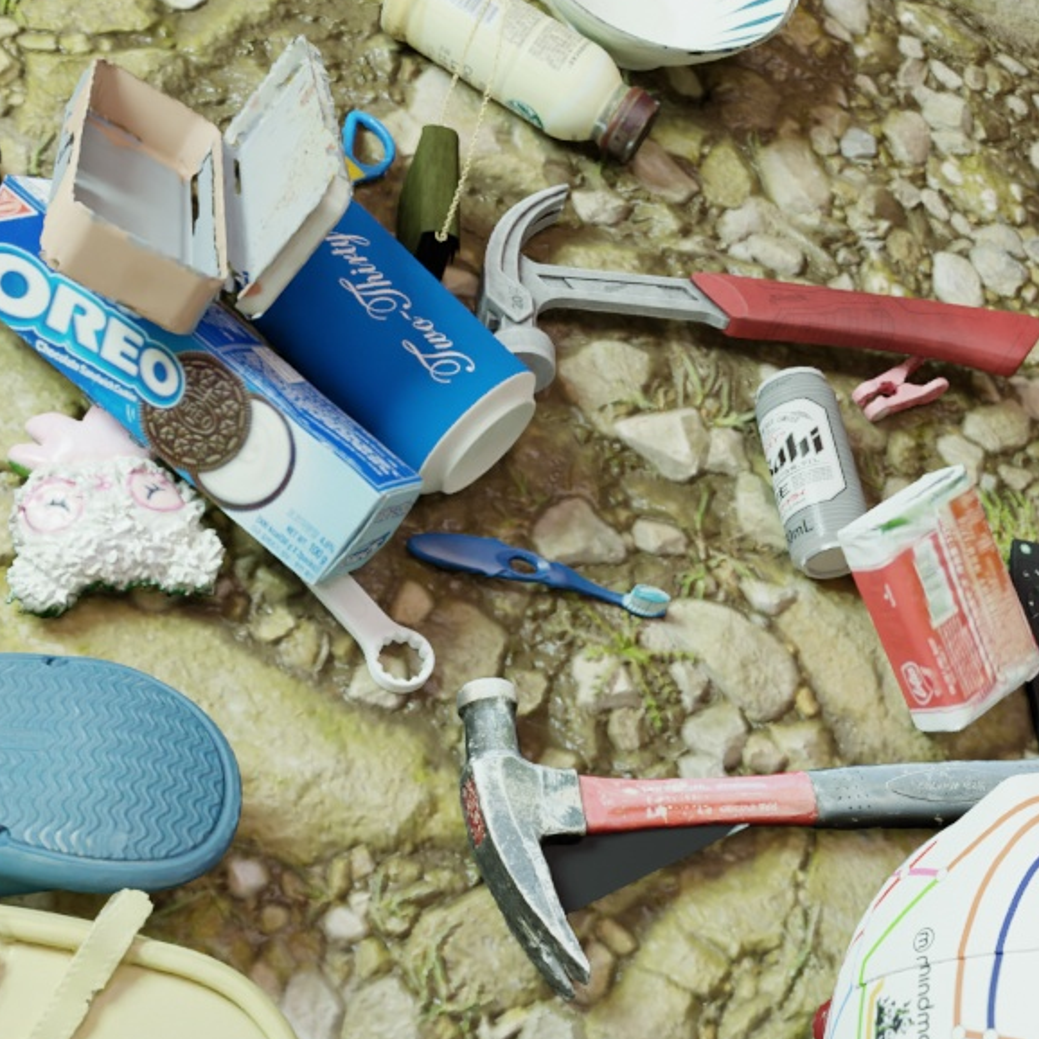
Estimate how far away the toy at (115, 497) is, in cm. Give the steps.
Edge pixels: (10, 538), (220, 539)
Real size ≈ 9.3 cm
Size in the image = sqrt((220 - 10)^2 + (539 - 538)^2) = 210 px
Focal length ≈ 1650 px
Depth = focal length * real size / size in the image = 1650 * 9.3 / 210 = 73.1 cm
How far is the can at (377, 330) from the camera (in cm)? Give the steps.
Edge pixels: (304, 264), (502, 458)
Real size ≈ 13.4 cm
Size in the image = sqrt((502 - 304)^2 + (458 - 264)^2) = 277 px
Depth = focal length * real size / size in the image = 1650 * 13.4 / 277 = 79.8 cm
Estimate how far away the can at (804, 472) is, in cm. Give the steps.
Edge pixels: (784, 369), (839, 578)
Real size ≈ 11.2 cm
Size in the image = sqrt((839 - 784)^2 + (578 - 369)^2) = 216 px
Depth = focal length * real size / size in the image = 1650 * 11.2 / 216 = 85.6 cm
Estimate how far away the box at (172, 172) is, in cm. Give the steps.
Edge pixels: (51, 186), (351, 186)
Real size ≈ 13.7 cm
Size in the image = 351 - 51 = 300 px
Depth = focal length * real size / size in the image = 1650 * 13.7 / 300 = 75.3 cm
